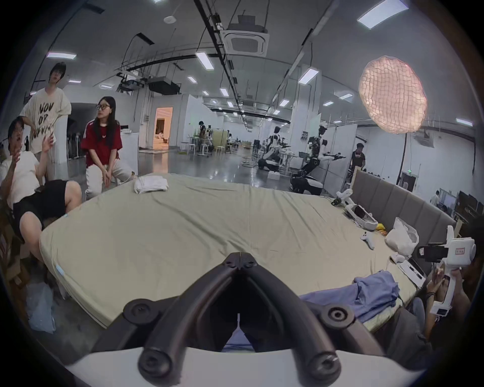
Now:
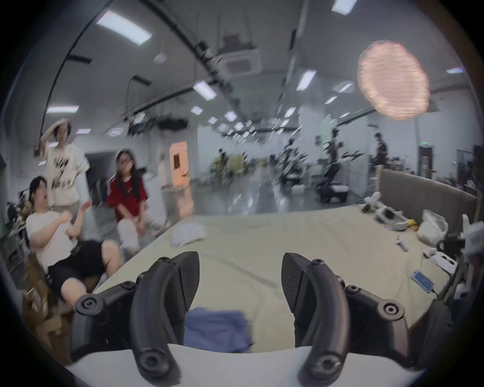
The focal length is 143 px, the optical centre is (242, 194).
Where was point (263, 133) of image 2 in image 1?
[252, 117]
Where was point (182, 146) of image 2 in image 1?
[168, 111]
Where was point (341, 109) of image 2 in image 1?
[335, 115]
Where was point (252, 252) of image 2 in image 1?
[209, 209]
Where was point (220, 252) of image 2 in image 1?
[176, 204]
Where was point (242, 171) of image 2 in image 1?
[223, 148]
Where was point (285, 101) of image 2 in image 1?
[282, 91]
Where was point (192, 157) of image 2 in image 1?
[176, 124]
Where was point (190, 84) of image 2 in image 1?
[192, 51]
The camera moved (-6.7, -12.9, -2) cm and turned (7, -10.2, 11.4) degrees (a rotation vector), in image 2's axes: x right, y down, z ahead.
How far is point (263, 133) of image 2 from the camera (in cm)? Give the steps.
Match in image 1: (252, 117)
Lens distortion: too large to triangulate
Depth ≈ 689.8 cm
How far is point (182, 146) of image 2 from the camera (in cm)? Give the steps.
Match in image 1: (168, 111)
Lens distortion: too large to triangulate
Depth ≈ 678.3 cm
